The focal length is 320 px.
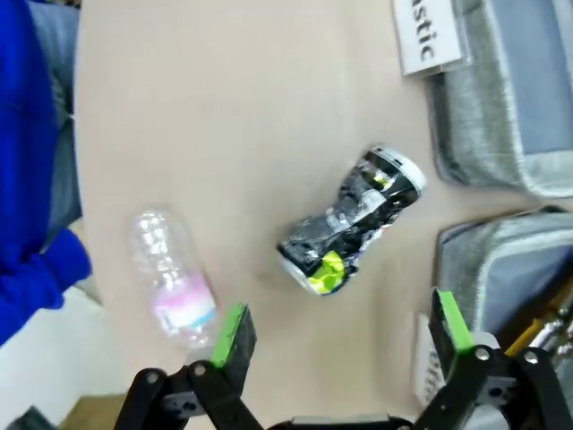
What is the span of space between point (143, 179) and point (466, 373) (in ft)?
0.975

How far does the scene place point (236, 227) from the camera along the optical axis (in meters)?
0.296

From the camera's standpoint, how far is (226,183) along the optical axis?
28.8 centimetres

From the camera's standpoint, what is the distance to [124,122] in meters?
0.280

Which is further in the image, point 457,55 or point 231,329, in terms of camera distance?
point 457,55

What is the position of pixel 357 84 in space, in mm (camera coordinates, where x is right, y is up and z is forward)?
(63, 120, 268)

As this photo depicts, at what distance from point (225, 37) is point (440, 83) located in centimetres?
19.6

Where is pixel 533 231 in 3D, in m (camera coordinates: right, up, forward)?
(0.195, -0.009, 0.205)

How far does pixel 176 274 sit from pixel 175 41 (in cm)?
21.7

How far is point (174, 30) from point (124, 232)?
0.679 feet

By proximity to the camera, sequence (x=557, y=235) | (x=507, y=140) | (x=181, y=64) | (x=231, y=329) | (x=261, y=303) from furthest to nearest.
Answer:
(x=261, y=303)
(x=181, y=64)
(x=557, y=235)
(x=507, y=140)
(x=231, y=329)

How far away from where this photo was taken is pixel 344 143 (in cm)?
27.8

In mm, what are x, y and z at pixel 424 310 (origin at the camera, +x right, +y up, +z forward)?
(142, -93, 305)

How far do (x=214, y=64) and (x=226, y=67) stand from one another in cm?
1.2

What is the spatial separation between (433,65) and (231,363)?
24.6 centimetres

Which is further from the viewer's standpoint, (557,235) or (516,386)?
(557,235)

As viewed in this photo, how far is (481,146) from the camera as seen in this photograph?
7.83 inches

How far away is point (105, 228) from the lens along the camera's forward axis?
0.991ft

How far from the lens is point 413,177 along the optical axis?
22.9cm

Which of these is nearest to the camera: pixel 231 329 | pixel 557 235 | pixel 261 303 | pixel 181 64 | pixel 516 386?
pixel 516 386

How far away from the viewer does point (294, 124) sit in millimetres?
277

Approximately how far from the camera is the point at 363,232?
250 mm

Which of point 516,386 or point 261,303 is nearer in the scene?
point 516,386
